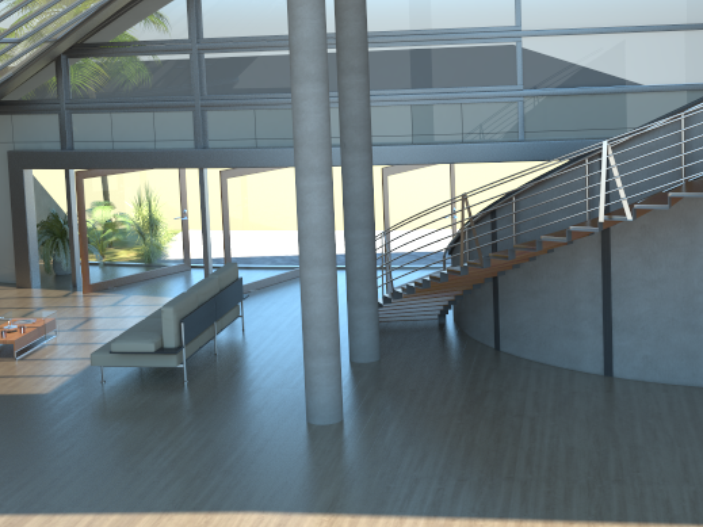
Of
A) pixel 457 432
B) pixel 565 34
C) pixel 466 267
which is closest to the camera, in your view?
pixel 457 432

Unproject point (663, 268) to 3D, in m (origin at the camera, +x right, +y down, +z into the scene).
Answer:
(3.36, 0.06, 12.95)

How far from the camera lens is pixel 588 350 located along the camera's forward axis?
13666mm

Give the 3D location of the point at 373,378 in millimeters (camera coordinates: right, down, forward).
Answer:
(251, 1309, 13905)

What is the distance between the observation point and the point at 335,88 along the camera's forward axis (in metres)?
18.1

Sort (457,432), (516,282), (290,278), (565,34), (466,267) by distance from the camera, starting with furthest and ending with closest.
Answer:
1. (290,278)
2. (565,34)
3. (516,282)
4. (466,267)
5. (457,432)

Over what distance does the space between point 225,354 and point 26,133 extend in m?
6.77

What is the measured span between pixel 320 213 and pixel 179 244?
925 centimetres

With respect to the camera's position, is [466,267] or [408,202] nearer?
[466,267]

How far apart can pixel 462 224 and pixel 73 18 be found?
7.60 meters

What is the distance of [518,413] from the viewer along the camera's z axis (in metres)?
12.4

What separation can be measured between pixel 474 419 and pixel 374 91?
708cm

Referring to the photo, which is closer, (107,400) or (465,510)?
(465,510)

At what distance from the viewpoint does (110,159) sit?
18989 millimetres

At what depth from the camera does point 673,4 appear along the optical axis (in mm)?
17282

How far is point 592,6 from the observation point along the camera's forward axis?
1734 cm

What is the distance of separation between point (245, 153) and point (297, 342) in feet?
12.6

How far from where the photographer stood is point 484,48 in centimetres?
1762

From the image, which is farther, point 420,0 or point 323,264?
point 420,0

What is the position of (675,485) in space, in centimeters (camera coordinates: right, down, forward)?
(275, 187, 1032)

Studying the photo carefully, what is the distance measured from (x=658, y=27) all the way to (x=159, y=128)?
25.7 feet

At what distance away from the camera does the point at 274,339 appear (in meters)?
15.9

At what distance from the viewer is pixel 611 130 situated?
58.0 ft
